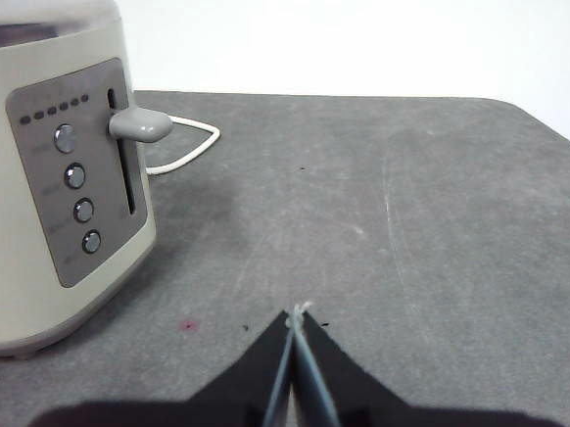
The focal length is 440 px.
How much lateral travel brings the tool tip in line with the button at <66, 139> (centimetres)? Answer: For the fingers to line up with the button at <66, 139>, the hand should shift 12 centimetres to the left.
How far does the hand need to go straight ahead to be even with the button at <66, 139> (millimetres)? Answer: Along the tool axis, the button at <66, 139> sits beyond the tool tip by 108 millimetres.
